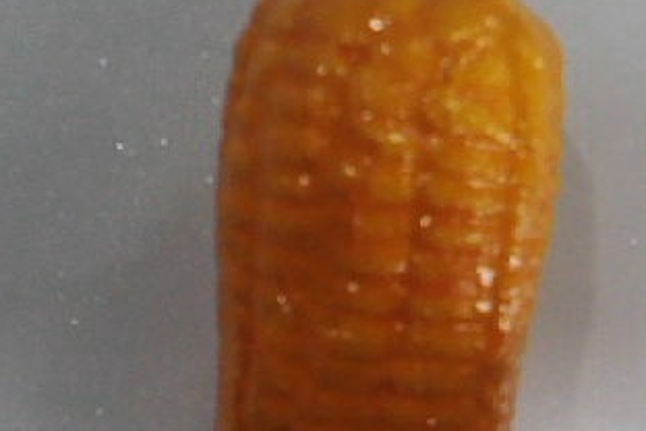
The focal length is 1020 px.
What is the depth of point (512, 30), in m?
0.115
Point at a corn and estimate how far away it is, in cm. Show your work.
Pixel: (392, 152)
Edge pixels: (222, 347), (517, 368)
Span in pixels = sqrt((517 - 222)^2 + (368 - 347)^2) = 296 px
Physical span ≈ 3.6 cm
Distance from the camera = focal length * physical span / span in pixels = 1020 * 3.6 / 296 = 12.4 cm
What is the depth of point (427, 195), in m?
0.113
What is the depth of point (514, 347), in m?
0.122
